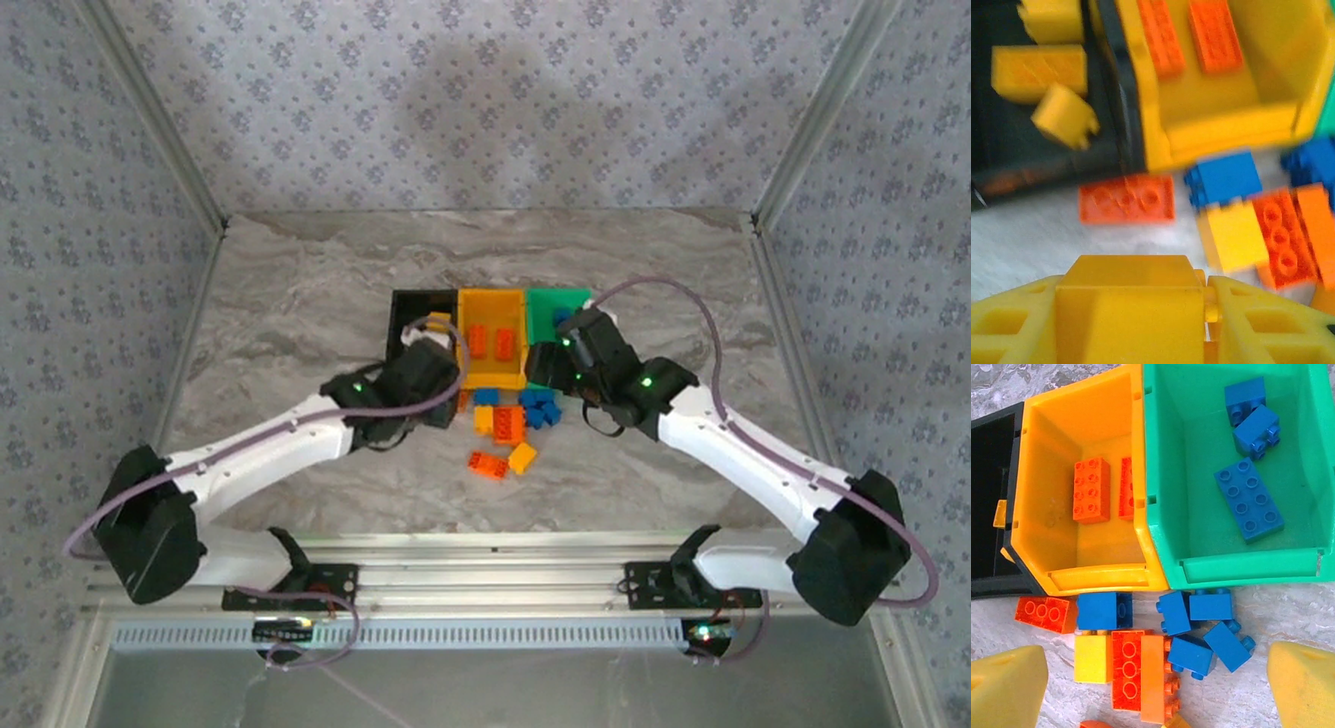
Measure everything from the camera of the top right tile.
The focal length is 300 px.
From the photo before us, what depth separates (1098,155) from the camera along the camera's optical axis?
0.18 meters

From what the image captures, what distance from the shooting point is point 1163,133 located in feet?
0.59

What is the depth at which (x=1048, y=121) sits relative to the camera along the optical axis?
19.1 centimetres

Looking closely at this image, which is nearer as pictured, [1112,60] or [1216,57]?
[1112,60]

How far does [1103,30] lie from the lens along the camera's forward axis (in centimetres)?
16.5

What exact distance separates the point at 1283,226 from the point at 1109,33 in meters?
0.17

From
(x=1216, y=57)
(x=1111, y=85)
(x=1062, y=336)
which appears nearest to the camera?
(x=1062, y=336)

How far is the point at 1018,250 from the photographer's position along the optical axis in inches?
8.08

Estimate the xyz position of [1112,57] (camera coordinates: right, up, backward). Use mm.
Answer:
(-22, 67, -160)

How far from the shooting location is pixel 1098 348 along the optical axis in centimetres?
7.5

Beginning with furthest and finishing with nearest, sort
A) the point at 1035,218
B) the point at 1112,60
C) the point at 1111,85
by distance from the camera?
the point at 1035,218, the point at 1111,85, the point at 1112,60

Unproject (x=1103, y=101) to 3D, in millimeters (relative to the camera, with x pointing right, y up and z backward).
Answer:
(-39, 63, -230)

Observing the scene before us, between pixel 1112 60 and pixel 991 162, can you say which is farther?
pixel 991 162

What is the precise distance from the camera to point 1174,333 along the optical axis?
0.08m

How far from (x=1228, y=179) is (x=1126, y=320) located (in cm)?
14.3

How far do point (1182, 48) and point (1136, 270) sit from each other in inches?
8.30

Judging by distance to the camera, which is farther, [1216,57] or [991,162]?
[1216,57]

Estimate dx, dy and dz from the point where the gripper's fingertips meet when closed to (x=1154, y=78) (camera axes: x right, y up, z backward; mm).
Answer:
(6, 90, -64)

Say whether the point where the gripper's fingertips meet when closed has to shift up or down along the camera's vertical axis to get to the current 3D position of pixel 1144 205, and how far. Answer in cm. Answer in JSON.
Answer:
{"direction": "up", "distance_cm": 2.0}

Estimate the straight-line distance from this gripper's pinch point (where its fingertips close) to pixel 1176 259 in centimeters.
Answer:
1.8

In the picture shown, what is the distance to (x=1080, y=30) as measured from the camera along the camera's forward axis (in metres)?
0.23

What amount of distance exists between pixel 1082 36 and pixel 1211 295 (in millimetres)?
222

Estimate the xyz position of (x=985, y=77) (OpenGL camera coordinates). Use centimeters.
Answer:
(-13.2, 8.2, -22.3)

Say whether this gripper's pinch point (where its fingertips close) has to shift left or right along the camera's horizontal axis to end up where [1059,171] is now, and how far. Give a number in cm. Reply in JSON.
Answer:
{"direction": "left", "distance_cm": 5.3}

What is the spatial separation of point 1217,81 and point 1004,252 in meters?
0.21

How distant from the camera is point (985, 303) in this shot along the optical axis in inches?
2.75

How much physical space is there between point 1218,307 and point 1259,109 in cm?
15.3
